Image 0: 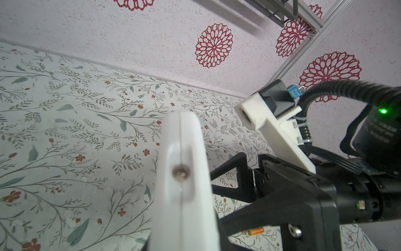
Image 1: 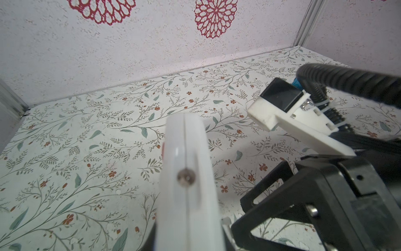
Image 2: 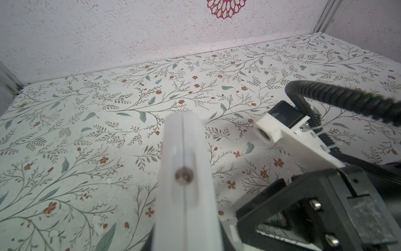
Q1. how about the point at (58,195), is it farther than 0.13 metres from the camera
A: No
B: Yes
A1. B

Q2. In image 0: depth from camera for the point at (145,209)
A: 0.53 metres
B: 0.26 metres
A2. B

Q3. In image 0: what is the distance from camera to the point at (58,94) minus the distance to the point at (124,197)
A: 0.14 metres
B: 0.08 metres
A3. B

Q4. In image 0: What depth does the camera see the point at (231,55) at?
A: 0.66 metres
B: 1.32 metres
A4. A

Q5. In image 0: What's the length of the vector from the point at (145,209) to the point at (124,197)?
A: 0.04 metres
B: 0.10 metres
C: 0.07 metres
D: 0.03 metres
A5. A

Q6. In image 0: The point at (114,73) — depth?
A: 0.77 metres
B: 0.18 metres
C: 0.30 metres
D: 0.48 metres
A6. D

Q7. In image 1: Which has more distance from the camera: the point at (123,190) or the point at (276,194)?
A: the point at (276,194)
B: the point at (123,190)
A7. B

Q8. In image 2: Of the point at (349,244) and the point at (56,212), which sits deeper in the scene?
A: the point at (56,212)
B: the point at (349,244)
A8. A

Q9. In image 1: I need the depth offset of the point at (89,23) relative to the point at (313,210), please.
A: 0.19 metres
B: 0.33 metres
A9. B

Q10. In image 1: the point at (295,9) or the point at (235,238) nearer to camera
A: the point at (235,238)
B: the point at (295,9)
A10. A

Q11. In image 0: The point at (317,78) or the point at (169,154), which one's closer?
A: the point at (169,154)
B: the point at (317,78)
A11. A

